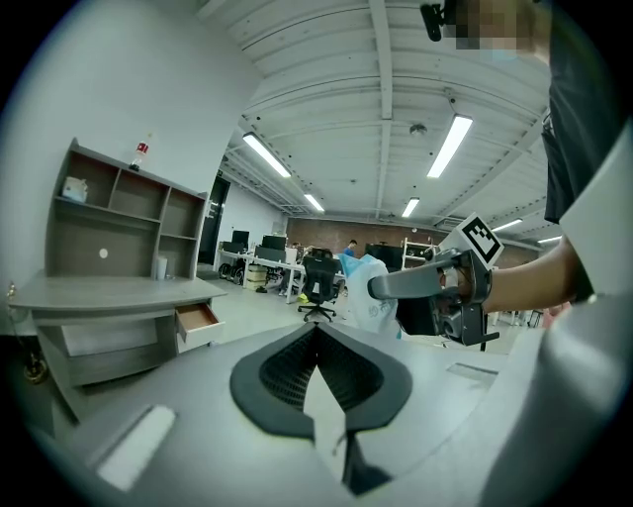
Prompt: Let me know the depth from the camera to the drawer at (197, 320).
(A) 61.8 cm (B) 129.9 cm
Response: A

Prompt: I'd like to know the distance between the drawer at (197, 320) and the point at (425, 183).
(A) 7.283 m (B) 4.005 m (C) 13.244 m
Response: B

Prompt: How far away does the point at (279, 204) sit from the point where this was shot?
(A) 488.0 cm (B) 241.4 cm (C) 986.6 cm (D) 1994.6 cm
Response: A

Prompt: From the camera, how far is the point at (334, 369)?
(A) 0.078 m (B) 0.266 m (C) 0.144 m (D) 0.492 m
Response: A

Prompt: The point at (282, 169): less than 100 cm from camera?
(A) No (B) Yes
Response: A

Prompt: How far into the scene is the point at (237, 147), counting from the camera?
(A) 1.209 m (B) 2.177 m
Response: B

